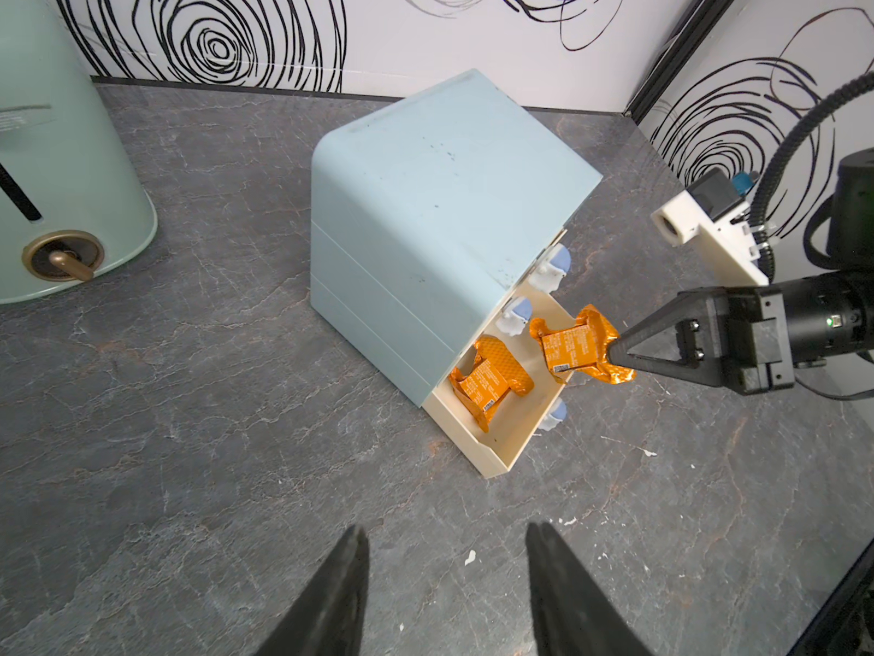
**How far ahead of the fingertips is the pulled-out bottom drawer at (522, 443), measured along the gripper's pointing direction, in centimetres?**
15.6 cm.

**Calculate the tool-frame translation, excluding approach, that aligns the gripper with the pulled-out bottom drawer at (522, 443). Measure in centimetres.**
Right 5.8 cm / down 11.4 cm.

